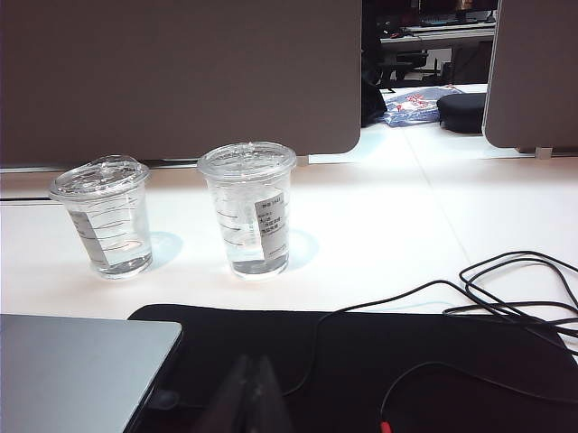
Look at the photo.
what depth is the black mat seen at <379, 360> at
A. 30.8 centimeters
B. 6.4 centimeters
C. 14.1 centimeters

A

What's the camera's distance to the point at <143, 295>?
A. 69.3 centimeters
B. 41.3 centimeters

B

Please identify which of the point at <192, 226> and the point at <140, 103> is nearest the camera.
A. the point at <192, 226>
B. the point at <140, 103>

A

If you measured from the camera, would the point at <40, 404> or the point at <308, 50> be closer?
A. the point at <308, 50>
B. the point at <40, 404>

B

